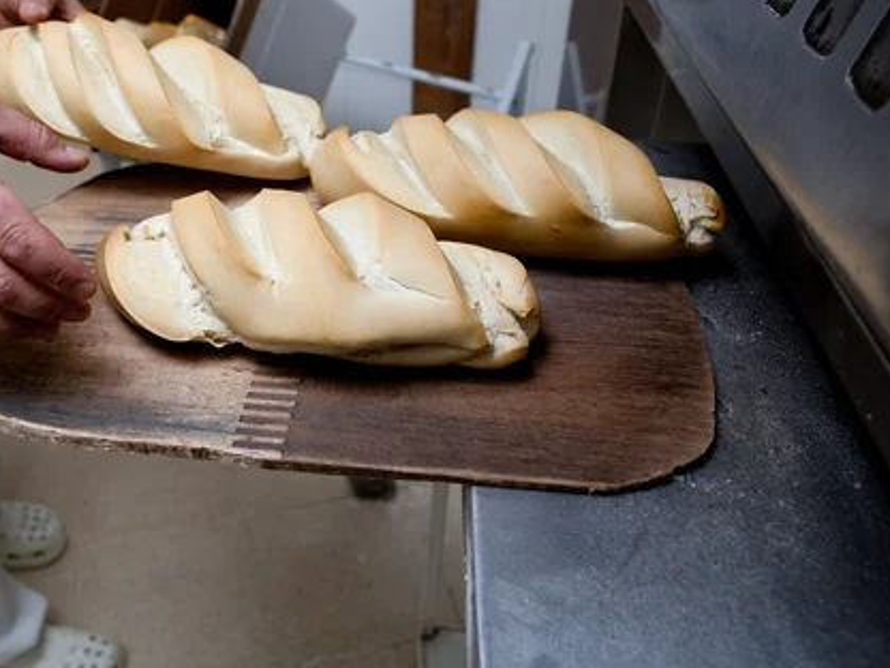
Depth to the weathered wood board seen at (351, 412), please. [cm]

57.5 cm

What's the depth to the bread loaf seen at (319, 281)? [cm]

59.6 cm

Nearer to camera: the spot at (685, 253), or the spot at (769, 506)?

the spot at (769, 506)

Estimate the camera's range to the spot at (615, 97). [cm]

84.9 cm

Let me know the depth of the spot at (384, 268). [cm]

60.7 cm

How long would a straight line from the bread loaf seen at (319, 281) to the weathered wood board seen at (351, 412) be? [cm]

8.0 cm

